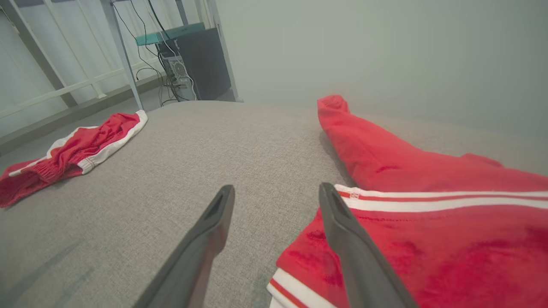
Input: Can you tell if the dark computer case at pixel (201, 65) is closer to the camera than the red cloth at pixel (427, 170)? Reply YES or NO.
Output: NO
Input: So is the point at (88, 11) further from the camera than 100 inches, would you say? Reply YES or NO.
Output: NO
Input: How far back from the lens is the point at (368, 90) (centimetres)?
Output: 58.5 centimetres
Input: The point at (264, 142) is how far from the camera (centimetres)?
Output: 28.9 centimetres
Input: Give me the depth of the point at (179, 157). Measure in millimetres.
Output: 290 millimetres
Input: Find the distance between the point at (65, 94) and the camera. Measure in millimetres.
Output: 1477 millimetres
